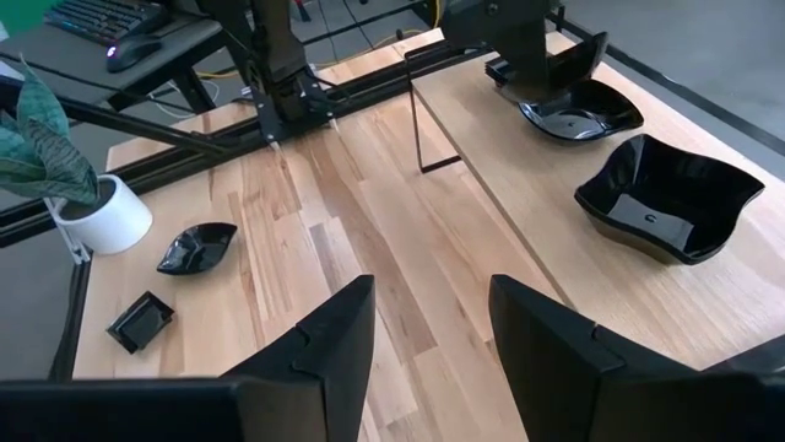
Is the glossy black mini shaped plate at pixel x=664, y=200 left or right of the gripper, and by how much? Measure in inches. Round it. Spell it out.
seven inches to the right
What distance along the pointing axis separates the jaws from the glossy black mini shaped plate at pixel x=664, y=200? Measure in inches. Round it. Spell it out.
seven inches
